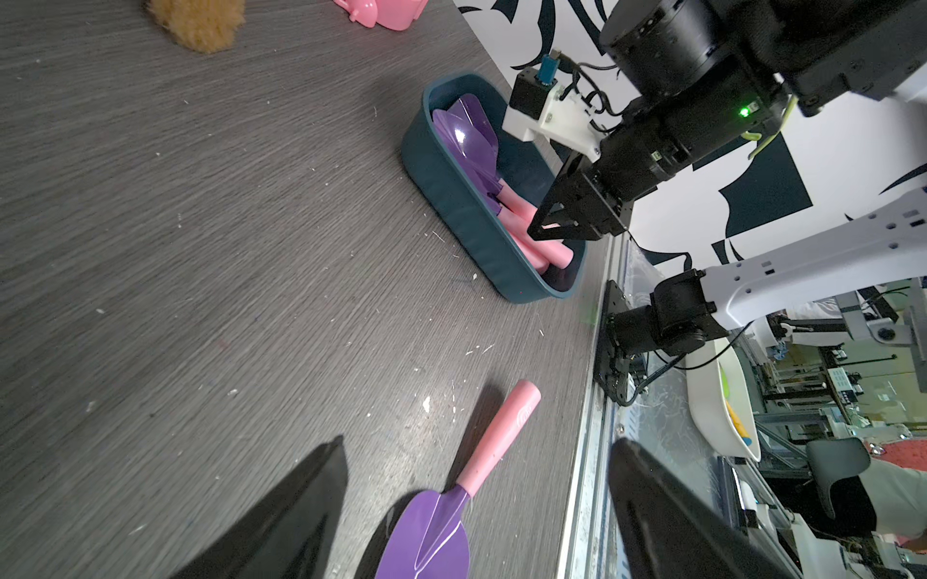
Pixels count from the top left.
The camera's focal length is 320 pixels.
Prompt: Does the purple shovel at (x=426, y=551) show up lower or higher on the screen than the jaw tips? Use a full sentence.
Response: The purple shovel at (x=426, y=551) is lower in the frame.

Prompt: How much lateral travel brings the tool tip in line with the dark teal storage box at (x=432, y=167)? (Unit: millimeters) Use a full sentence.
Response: Compared with the fingertips, the dark teal storage box at (x=432, y=167) sits off to the side by 36 millimeters to the left.

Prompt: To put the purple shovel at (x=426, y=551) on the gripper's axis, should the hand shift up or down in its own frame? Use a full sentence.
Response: To aim directly at the purple shovel at (x=426, y=551), the end effector must shift, in its own frame, down.

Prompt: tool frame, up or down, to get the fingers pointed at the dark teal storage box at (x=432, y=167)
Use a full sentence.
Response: For pointing at the dark teal storage box at (x=432, y=167), the required vertical shift in the gripper's own frame is up.

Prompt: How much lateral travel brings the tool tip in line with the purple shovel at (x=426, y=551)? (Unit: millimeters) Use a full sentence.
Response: Compared with the fingertips, the purple shovel at (x=426, y=551) sits off to the side by 31 millimeters to the left.

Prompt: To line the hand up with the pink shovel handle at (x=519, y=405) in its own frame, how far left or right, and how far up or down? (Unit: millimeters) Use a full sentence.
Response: In the gripper frame, pointing the fingers straight at the pink shovel handle at (x=519, y=405) calls for a shift of 43 millimeters to the right and 134 millimeters down.

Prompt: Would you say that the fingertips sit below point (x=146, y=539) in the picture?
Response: No.

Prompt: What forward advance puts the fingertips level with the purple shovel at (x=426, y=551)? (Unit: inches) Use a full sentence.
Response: Along where the gripper points, the separation between its tips and the purple shovel at (x=426, y=551) is 2 inches.

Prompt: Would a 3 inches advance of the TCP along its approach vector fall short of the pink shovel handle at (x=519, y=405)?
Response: yes

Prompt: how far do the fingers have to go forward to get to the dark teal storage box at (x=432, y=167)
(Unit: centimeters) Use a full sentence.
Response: The remaining forward travel before the fingers are even with the dark teal storage box at (x=432, y=167) is 25 centimeters.

